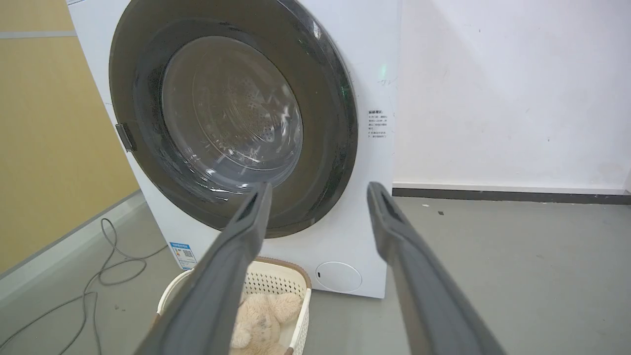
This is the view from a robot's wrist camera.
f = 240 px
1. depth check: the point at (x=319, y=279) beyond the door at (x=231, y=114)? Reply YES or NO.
YES
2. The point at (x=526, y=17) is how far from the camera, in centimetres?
65.8 centimetres
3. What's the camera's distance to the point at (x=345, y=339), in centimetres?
54.8 centimetres
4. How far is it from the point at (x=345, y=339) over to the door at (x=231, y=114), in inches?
22.2 inches
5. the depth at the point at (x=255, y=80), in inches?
17.5 inches
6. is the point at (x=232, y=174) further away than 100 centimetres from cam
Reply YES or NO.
NO
